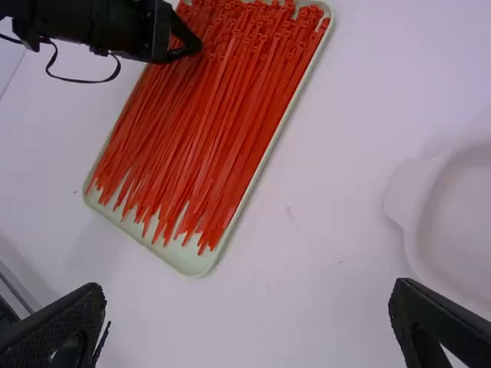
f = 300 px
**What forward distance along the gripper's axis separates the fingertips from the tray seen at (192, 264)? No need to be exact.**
21 centimeters

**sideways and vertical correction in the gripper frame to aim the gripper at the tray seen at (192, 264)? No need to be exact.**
7 centimeters to the left; 17 centimeters down

